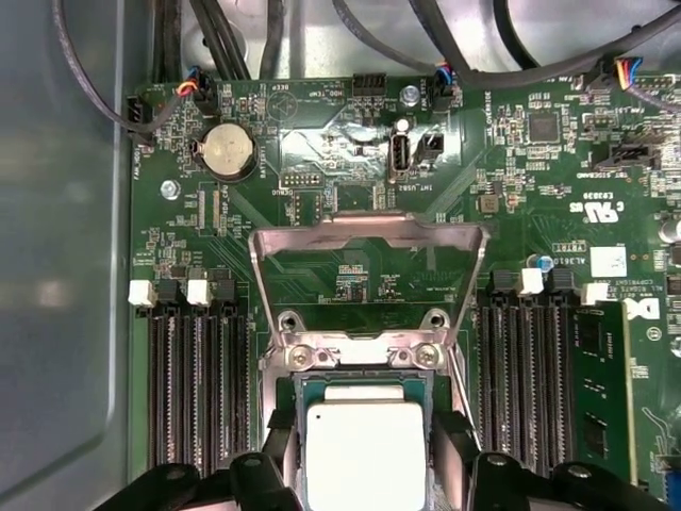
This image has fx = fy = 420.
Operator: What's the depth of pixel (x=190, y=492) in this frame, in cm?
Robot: 9.3 cm
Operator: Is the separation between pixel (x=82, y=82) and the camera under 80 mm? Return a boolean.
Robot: false
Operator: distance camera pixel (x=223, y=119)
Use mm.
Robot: 166 mm
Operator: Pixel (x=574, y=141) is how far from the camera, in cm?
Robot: 16.3 cm
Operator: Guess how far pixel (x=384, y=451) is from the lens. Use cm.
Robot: 14.7 cm
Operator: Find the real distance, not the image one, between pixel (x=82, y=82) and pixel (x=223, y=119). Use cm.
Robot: 5.0 cm
